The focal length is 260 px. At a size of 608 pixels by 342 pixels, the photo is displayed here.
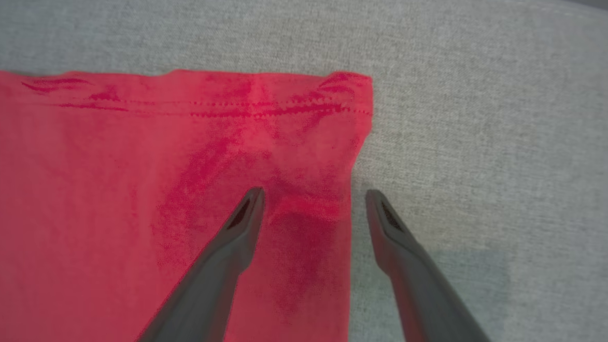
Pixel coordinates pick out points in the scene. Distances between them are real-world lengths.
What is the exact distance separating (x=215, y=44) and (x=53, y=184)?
11.1 cm

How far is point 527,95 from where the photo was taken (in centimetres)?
12.8

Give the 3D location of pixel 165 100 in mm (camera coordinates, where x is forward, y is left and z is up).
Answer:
(129, 71, 36)

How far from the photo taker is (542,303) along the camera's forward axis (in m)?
0.12

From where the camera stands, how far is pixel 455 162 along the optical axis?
12.7 cm

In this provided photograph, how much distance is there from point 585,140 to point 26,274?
0.29 m

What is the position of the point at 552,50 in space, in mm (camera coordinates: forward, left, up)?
(130, -134, 65)

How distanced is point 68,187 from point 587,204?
0.26m

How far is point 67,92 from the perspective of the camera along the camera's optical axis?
0.13m

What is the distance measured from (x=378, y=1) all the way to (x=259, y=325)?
0.590 feet

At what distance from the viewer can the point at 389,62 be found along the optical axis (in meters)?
0.13

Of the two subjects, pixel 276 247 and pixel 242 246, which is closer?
pixel 242 246

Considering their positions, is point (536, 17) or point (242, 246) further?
point (536, 17)

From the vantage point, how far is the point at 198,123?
12.9 centimetres

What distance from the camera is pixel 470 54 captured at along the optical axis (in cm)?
13.1

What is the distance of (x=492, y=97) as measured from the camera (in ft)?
0.42

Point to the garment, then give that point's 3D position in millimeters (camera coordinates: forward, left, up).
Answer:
(128, 203), at (125, 88, -17)
